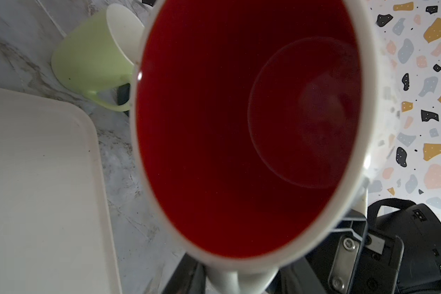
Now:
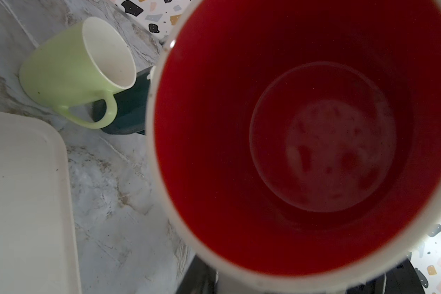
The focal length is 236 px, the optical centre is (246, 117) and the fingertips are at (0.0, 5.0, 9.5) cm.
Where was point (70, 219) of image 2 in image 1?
[103, 197]
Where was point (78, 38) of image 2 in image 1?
[103, 23]
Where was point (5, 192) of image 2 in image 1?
[46, 169]
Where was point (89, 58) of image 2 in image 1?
[114, 43]
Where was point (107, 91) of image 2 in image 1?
[130, 75]
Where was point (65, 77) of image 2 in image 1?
[92, 62]
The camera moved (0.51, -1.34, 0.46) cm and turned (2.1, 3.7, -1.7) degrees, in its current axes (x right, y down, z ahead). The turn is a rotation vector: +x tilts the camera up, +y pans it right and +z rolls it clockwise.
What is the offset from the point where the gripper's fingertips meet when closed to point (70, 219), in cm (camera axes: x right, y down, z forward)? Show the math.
Same point in image 1: (103, 197)
Lens distortion: small
Without the rotation = (103, 197) rotated by (-2.1, -3.7, 1.7) degrees = (77, 206)
Shift in y = 206 − 219 = -13 px
Pixels from centre = 206 − 117 = 89 px
Depth = (focal length × move down − pixels from centre × move ahead) ÷ shift = (236 × (-1.34) − 89 × 0.46) ÷ (-13) = (-316.24 − 40.94) ÷ (-13) = -357.18 ÷ (-13) = 27.5 cm
Right of the camera ≈ -20.5 cm
Down from the camera ≈ 11.1 cm
Offset = (right, down, depth) − fingertips = (-20.5, 11.1, 27.5) − (0.0, 5.0, 9.5) = (-20.5, 6.1, 18.0) cm
If I closed now, would that point be between the fingertips? no
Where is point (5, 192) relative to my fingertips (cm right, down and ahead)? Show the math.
Same point in image 1: (46, 169)
Lens distortion: small, but non-square pixels can throw off triangulation
Depth by eye ≈ 22.3 cm
Right of the camera ≈ -22.8 cm
Down from the camera ≈ 6.6 cm
Offset = (right, down, depth) − fingertips = (-22.8, 6.6, 22.3) − (0.0, 5.0, 9.5) = (-22.8, 1.6, 12.8) cm
If I closed now, would that point be between the fingertips? no
